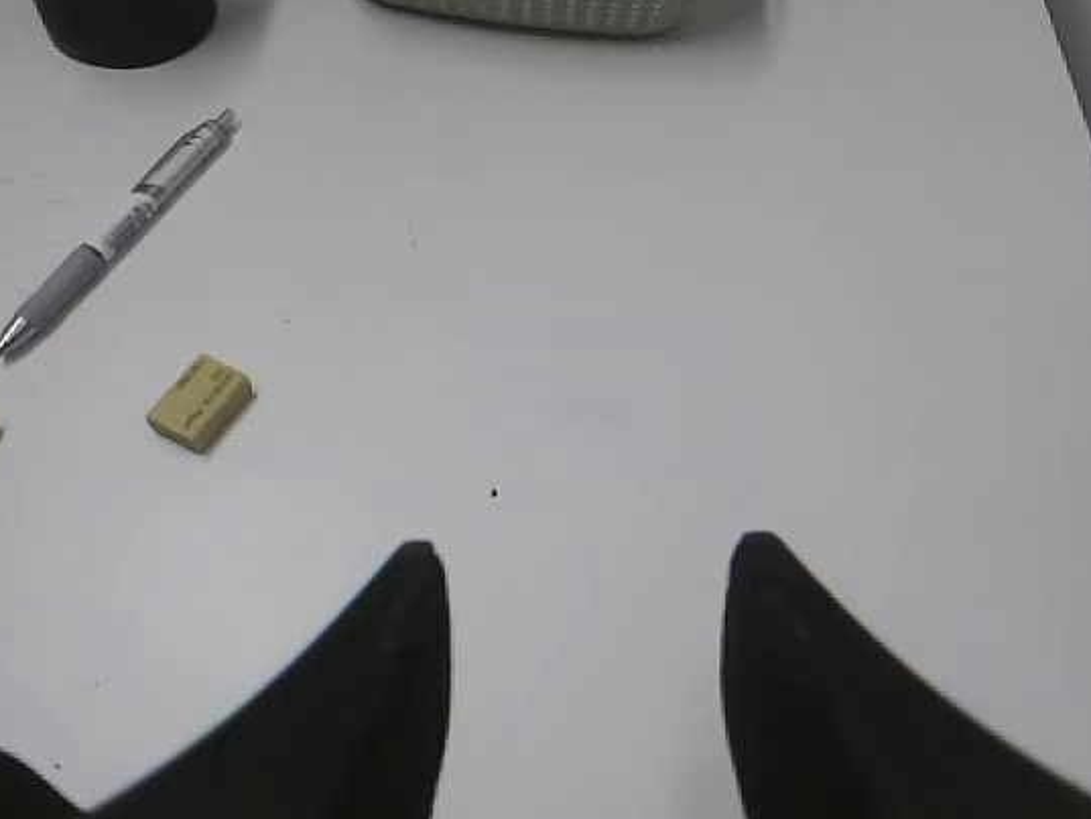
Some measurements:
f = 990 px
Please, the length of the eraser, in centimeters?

Roughly 3.4 cm at its longest.

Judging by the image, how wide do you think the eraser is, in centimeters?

Best guess: 2.4 cm.

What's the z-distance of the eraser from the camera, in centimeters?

That's 35.1 cm.

